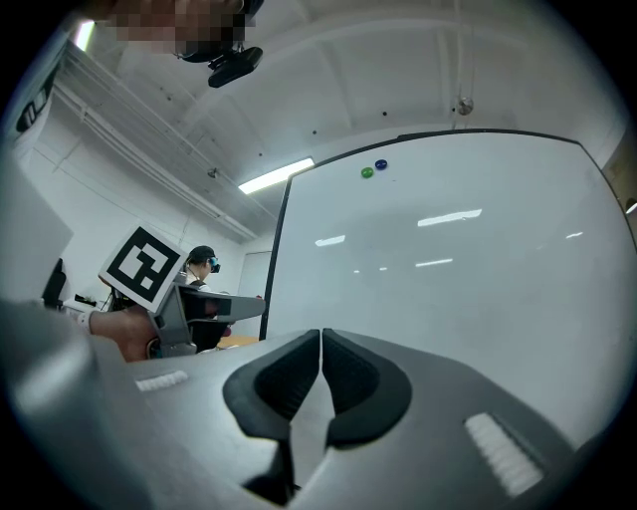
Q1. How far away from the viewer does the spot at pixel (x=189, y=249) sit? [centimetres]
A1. About 230.6 centimetres

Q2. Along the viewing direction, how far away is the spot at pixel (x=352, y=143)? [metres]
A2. About 2.076 metres

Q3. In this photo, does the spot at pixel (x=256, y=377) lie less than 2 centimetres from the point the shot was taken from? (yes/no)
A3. No

